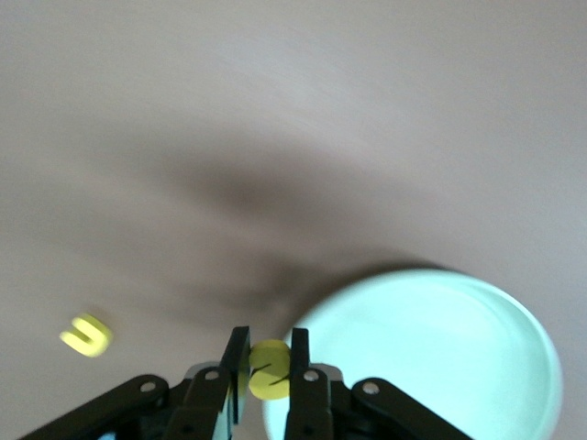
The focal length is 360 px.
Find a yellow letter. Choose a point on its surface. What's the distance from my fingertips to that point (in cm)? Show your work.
Where the fingertips would meet: at (272, 350), depth: about 16.4 cm
Yellow letter: at (270, 382), depth: about 14.3 cm
Ahead = object depth - fingertip depth = 14.3 - 16.4 = -2.1 cm
Right of the fingertips: about 0.0 cm
Down from the fingertips: about 0.5 cm
Distance = sqrt(ahead^2 + right^2 + down^2) = sqrt((-2.1)^2 + 0.0^2 + 0.5^2) = 2.2 cm
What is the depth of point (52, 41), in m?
0.203
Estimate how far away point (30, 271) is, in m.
0.237
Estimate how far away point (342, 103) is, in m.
0.214
